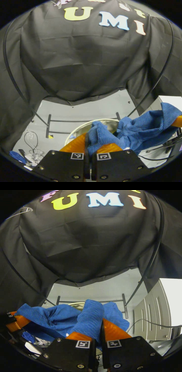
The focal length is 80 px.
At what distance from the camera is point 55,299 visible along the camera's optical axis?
1051 mm

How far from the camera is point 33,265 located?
812 mm

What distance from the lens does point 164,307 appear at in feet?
0.76

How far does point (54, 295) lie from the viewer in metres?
1.10

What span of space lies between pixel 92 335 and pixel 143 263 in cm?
120.6

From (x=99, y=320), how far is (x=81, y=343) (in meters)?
0.06

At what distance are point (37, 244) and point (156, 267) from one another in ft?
4.78

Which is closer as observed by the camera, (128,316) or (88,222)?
(88,222)

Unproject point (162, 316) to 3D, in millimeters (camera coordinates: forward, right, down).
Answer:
(231, 332, 187)

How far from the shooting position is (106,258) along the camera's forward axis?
0.86 meters

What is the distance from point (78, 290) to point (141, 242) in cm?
107.0

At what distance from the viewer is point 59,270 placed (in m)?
0.94

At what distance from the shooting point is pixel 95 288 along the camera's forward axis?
1058 mm

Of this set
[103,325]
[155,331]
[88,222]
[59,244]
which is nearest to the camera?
[103,325]

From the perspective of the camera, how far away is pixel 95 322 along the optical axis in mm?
111

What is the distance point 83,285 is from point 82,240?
653 mm

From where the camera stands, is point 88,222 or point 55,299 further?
point 55,299

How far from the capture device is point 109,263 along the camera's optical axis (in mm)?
930

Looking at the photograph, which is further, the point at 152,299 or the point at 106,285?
the point at 106,285

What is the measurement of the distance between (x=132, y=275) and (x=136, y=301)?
0.46 meters

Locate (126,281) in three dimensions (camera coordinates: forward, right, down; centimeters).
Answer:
(105.3, 49.3, 0.0)

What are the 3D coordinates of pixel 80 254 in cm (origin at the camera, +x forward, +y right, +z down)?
(79.9, -11.6, -31.8)

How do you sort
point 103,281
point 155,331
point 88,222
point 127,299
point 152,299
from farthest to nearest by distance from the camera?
point 103,281 → point 127,299 → point 88,222 → point 152,299 → point 155,331
